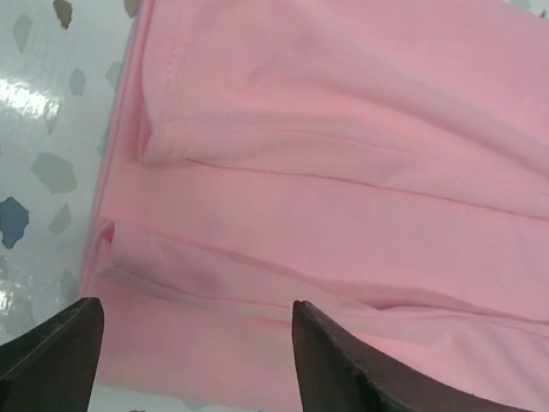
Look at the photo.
1. fingers to the pink cloth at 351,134 how far
Tell me briefly.
About 137 mm.
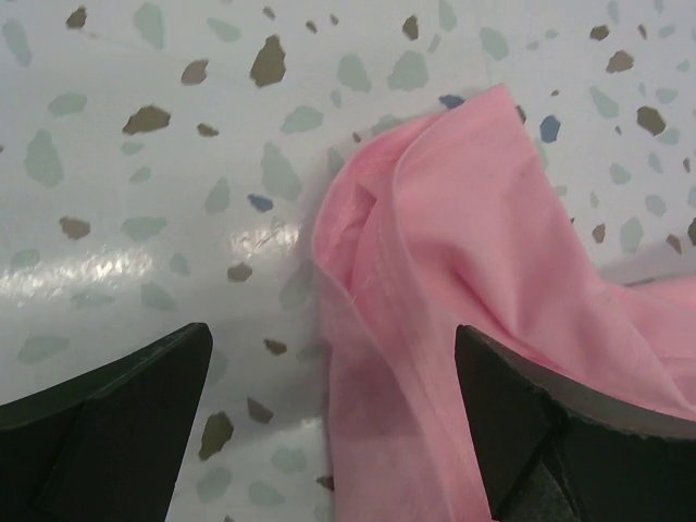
2. fingers to the pink cloth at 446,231 how far
Tell me briefly.
About 72 mm.
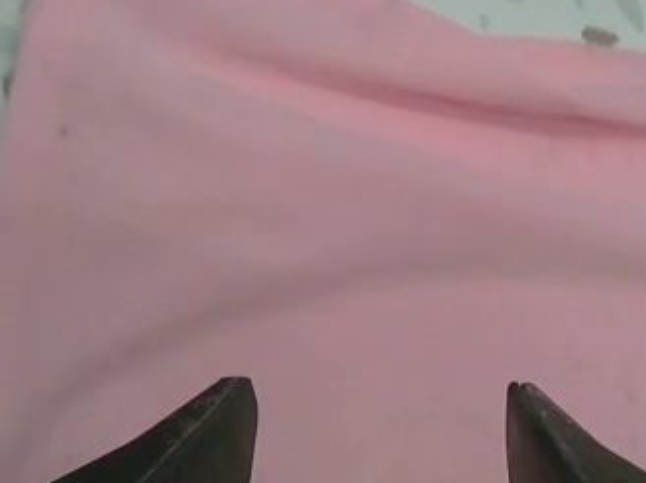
3. fingers to the pink cloth at 271,175 how far
Tell me briefly.
About 165 mm.
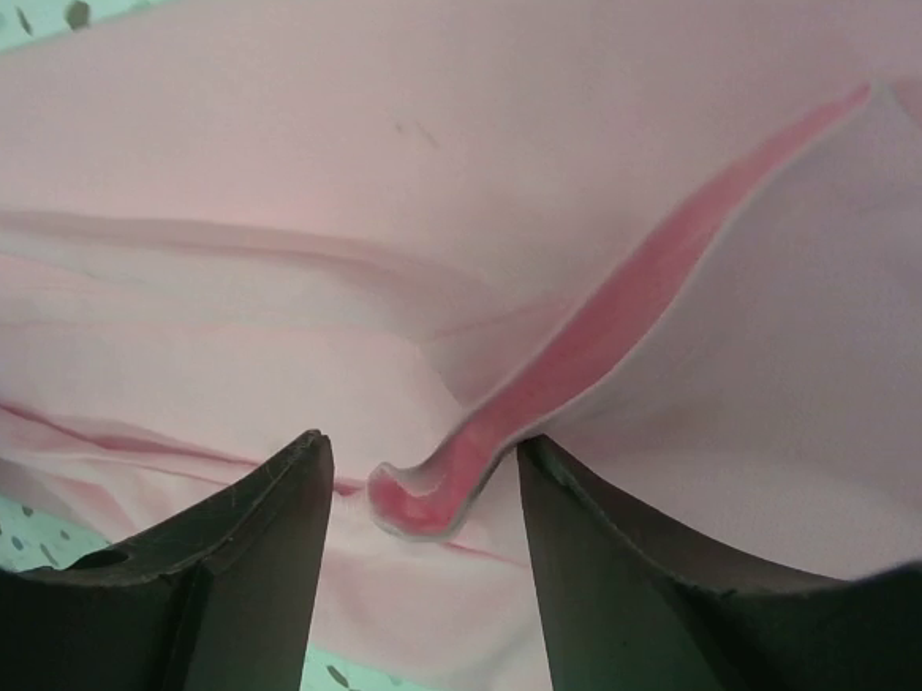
4. fingers to the pink cloth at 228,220 how far
Tell me briefly.
About 118 mm.
